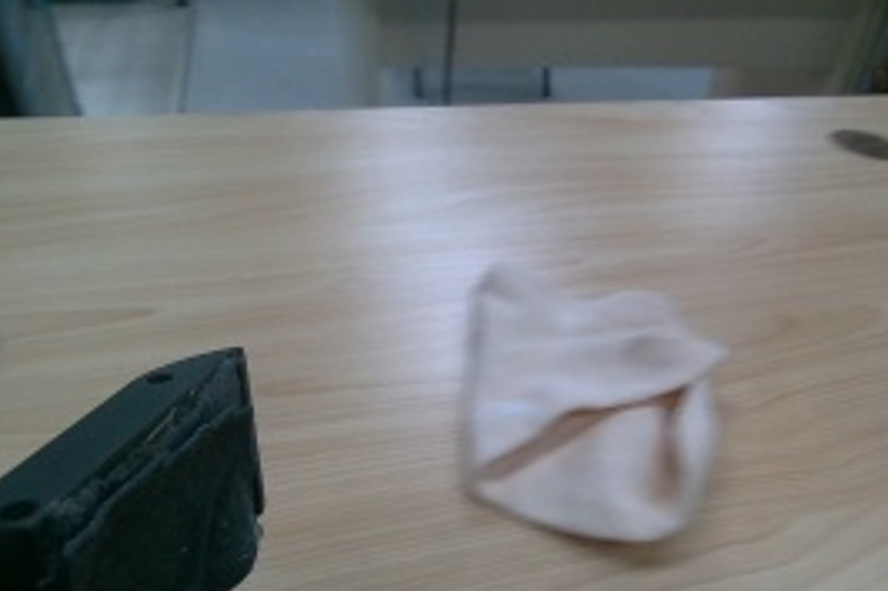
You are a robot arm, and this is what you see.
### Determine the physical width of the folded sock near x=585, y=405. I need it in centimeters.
8.3 centimeters

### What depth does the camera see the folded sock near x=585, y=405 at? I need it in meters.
0.229 meters

